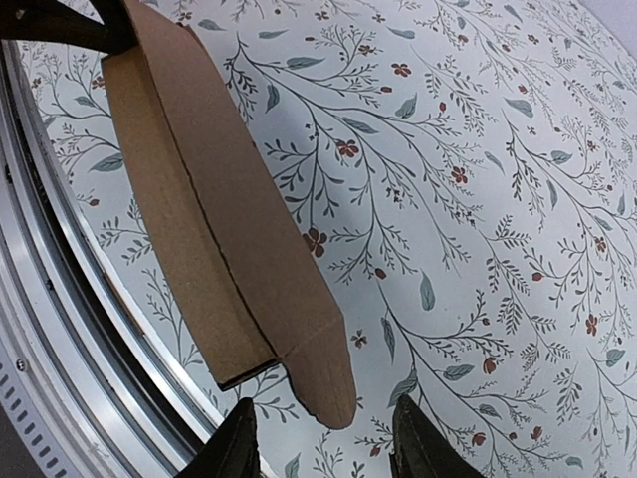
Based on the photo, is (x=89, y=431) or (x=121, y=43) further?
(x=89, y=431)

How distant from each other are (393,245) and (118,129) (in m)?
0.179

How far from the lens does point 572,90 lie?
282mm

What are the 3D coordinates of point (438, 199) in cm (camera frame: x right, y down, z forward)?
(8.6, -2.7, 23.6)

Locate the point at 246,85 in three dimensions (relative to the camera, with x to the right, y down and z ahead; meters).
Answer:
(-0.058, -0.121, 0.248)

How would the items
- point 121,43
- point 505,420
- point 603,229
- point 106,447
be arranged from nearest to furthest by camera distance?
point 121,43, point 106,447, point 505,420, point 603,229

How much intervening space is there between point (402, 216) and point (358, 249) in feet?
0.130

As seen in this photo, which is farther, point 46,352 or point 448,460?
point 46,352

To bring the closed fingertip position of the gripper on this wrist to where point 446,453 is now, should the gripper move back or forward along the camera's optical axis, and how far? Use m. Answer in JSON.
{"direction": "back", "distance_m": 0.030}

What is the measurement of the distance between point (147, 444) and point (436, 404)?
0.660 feet

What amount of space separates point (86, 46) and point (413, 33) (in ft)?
0.901

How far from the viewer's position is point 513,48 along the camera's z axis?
28.6 cm

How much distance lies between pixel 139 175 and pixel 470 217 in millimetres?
216

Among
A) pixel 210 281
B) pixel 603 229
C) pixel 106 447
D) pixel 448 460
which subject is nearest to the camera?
pixel 448 460

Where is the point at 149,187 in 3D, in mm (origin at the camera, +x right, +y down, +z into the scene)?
(-68, -20, 123)

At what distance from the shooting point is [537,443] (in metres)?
0.198

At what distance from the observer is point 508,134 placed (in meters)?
0.256

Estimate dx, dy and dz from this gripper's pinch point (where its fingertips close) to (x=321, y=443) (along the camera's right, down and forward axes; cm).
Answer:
(0.0, 8.2, 10.0)

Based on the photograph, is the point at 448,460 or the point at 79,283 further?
the point at 79,283

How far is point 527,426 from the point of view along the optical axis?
20.1 centimetres

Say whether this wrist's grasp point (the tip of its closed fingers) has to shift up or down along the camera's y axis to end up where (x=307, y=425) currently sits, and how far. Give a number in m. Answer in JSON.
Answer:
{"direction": "down", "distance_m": 0.069}

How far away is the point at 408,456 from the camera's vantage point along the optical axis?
7.6 centimetres

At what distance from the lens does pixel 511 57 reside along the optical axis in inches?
11.10

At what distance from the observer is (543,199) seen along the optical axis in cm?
24.5

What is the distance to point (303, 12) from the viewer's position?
272mm

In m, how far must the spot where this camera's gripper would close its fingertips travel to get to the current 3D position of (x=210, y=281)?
0.056

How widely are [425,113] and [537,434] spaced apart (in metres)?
0.278
